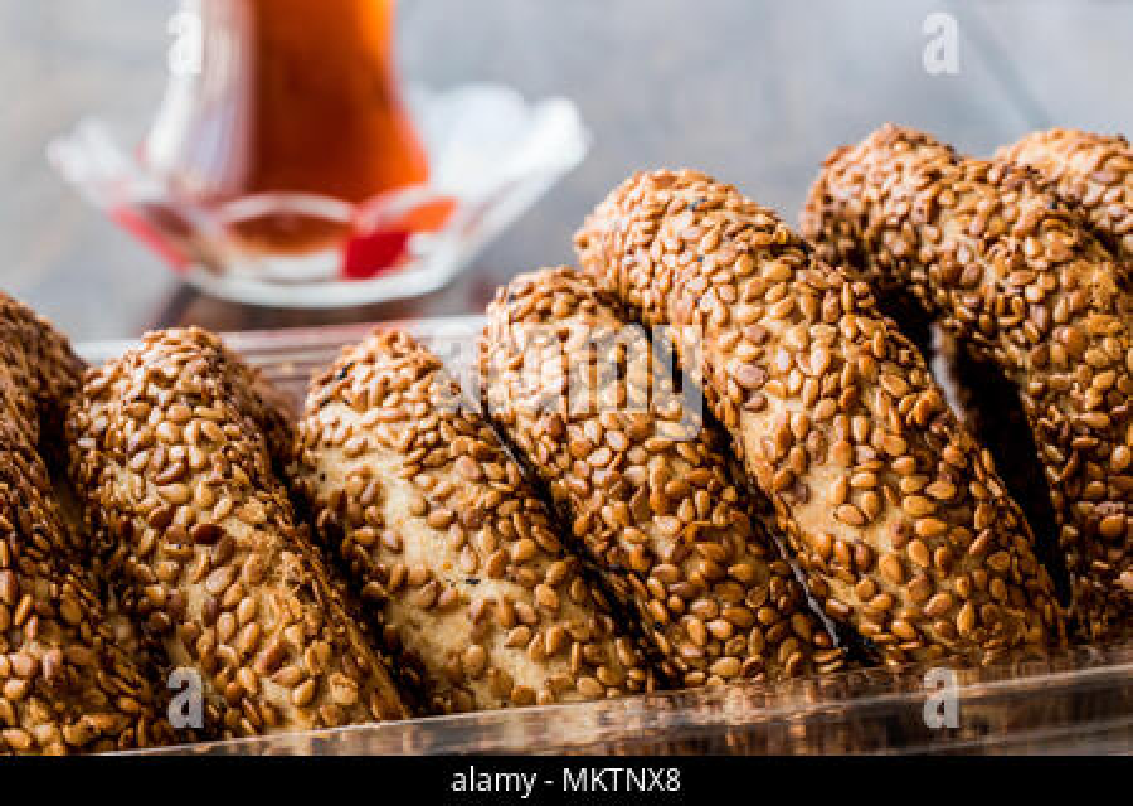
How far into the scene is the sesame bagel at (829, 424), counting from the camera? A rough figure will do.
About 20 cm.
